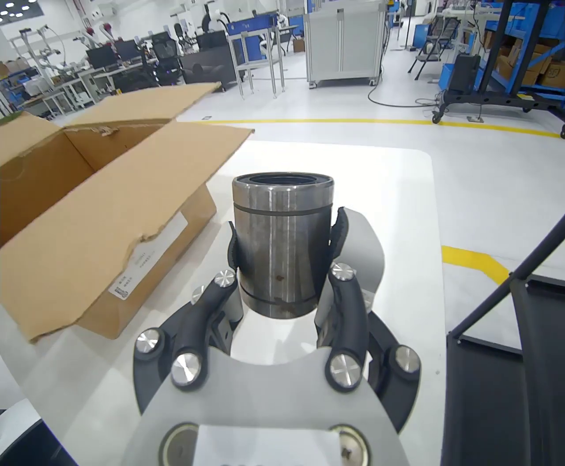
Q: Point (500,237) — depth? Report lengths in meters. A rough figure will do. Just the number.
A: 0.92
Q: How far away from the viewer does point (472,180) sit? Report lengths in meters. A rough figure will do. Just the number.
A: 1.20
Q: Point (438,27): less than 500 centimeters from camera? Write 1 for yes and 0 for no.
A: 1
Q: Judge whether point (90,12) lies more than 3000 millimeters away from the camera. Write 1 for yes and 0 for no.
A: 1
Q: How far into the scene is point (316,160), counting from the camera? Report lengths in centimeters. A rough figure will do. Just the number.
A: 43
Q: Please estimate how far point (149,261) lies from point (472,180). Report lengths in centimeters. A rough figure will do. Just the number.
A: 169
